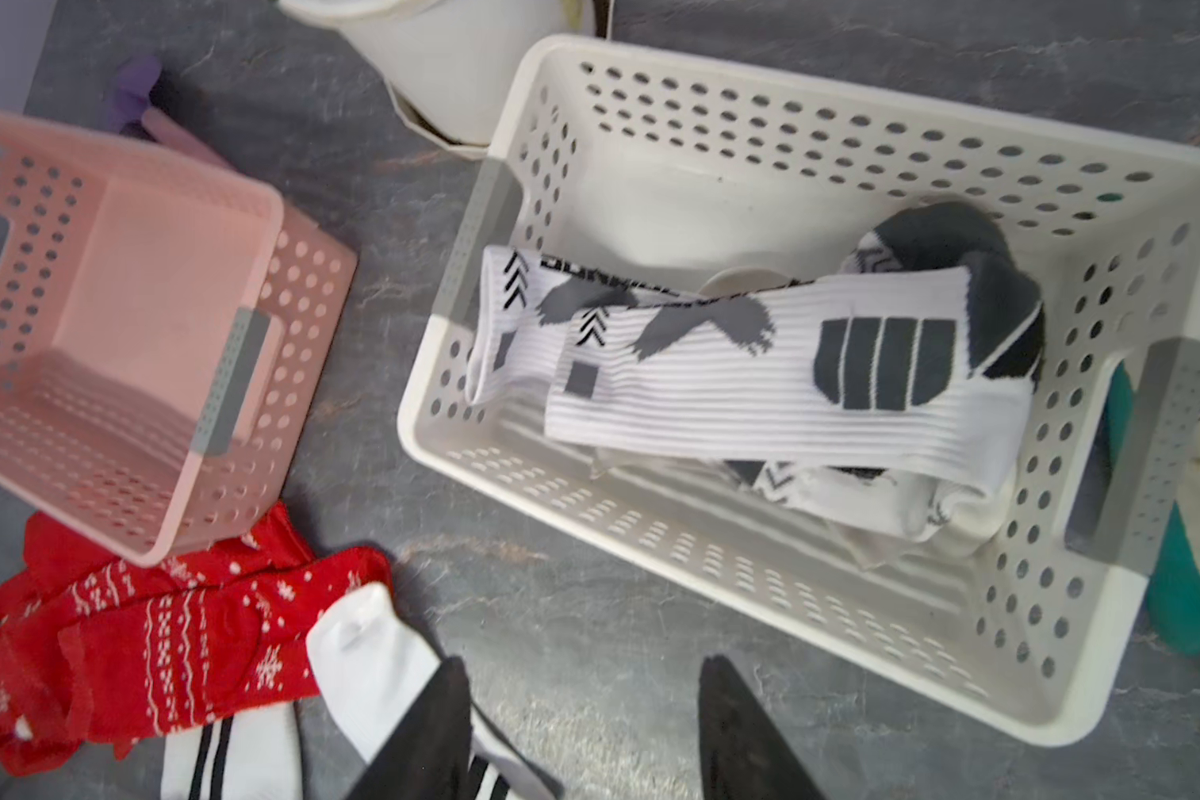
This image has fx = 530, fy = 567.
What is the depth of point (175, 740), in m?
0.359
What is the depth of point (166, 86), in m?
0.442
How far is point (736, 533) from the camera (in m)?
0.290
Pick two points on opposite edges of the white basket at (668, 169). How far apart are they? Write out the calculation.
True span ≈ 20.8 cm
Edges: (736, 608), (907, 95)
Span in pixels = √((907 − 736)² + (608 − 95)²) = 541 px
